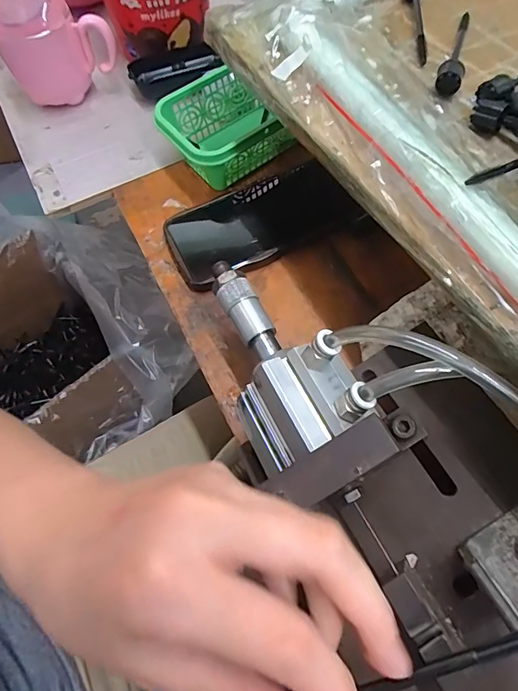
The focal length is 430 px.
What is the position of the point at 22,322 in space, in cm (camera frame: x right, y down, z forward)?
(-45.6, -5.0, 85.1)

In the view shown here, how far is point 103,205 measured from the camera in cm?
125.7

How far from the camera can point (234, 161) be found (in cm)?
36.6

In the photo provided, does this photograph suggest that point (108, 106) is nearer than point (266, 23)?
No

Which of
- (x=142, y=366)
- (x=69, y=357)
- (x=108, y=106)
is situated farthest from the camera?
(x=69, y=357)

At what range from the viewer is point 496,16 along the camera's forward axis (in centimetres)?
26.5

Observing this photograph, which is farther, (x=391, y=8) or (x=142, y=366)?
(x=142, y=366)

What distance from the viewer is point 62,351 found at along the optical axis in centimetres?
86.5

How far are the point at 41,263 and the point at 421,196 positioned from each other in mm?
685

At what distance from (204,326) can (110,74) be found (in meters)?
0.333

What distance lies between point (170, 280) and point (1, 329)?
62.9 cm

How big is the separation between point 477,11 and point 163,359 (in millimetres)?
529

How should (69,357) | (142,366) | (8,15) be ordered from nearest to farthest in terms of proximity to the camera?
1. (8,15)
2. (142,366)
3. (69,357)

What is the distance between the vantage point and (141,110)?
1.450ft

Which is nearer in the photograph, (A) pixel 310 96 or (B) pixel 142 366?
(A) pixel 310 96

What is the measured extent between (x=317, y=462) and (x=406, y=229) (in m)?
0.121

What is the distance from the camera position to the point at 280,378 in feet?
0.741

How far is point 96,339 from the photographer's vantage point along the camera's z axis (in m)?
0.871

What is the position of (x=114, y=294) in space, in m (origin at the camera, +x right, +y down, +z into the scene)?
(-0.199, -0.074, 0.598)

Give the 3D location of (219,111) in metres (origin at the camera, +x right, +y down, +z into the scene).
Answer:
(-0.040, -0.236, 0.408)

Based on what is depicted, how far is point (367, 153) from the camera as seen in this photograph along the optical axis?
0.221 metres

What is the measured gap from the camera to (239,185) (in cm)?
39.1

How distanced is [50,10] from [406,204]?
0.405 m
